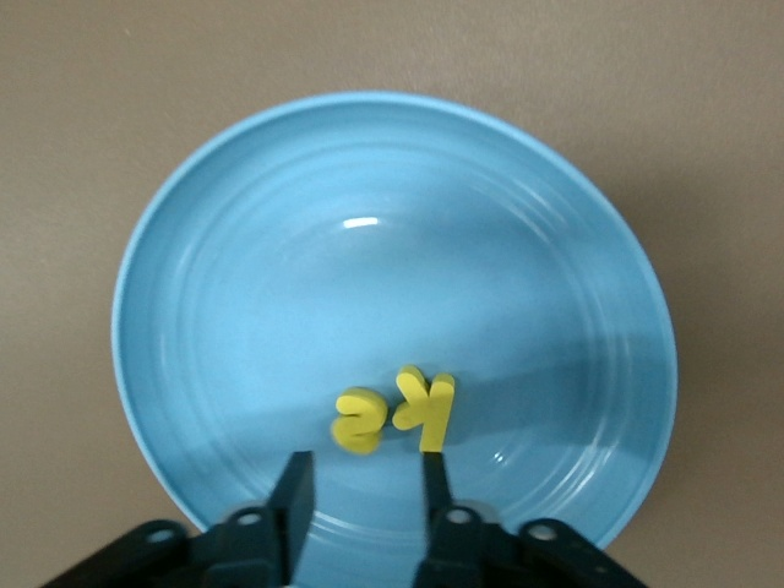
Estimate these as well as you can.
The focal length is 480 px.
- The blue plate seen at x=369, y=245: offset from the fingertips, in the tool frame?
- 0.1 centimetres right, 8.1 centimetres up and 1.3 centimetres forward
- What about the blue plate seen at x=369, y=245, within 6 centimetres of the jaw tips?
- no
